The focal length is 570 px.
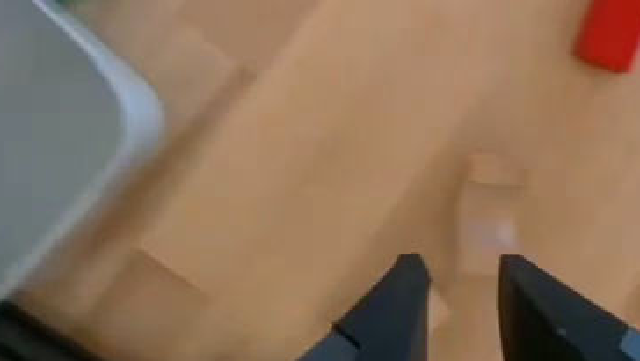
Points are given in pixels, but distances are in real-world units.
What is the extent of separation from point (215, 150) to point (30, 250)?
0.327 feet

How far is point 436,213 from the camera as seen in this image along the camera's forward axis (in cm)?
30.1

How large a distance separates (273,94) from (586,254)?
0.194 metres

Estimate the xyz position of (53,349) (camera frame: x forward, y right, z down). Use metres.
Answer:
(0.294, -0.127, 0.082)

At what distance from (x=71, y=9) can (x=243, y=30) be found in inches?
3.15

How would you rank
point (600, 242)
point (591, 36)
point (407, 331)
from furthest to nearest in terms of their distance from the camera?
1. point (600, 242)
2. point (591, 36)
3. point (407, 331)

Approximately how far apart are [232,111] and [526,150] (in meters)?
0.156

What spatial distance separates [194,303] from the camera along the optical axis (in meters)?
0.305

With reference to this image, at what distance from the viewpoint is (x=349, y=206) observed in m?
0.300

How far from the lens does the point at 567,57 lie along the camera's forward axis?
0.292 m

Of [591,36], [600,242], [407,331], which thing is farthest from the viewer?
[600,242]

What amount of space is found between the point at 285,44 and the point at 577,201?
7.05 inches

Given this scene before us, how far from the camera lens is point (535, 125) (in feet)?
0.973

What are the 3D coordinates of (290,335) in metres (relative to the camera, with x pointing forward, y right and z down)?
(0.308, -0.014, 0.082)

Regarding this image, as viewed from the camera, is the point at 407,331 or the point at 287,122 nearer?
the point at 407,331

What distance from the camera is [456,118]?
295 millimetres

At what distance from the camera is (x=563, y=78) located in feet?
0.963

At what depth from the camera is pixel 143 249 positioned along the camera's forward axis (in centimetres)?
30.2

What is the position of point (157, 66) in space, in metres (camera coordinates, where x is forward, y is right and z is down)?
(0.291, -0.078, -0.056)

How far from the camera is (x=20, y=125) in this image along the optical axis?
0.954 ft

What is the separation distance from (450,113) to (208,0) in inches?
5.25

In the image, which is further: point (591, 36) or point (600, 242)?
point (600, 242)

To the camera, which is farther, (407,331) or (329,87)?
(329,87)
